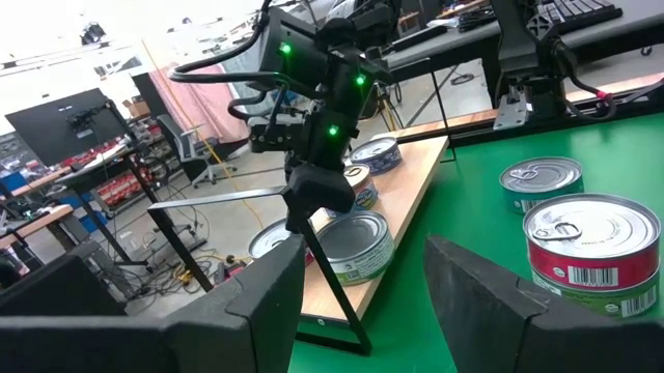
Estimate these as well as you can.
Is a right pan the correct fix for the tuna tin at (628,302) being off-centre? Yes
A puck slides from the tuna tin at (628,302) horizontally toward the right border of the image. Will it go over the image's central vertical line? No
